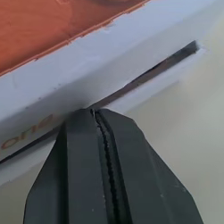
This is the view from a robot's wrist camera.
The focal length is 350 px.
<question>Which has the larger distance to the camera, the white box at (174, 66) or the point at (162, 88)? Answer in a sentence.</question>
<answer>The point at (162, 88) is further.</answer>
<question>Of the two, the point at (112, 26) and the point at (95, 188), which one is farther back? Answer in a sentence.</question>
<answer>I'd go with the point at (112, 26).</answer>
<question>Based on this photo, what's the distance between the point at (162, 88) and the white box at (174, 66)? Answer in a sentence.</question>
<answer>I'd say 2.4 cm.</answer>
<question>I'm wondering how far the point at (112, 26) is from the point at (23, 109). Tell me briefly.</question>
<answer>Around 3.3 cm.</answer>
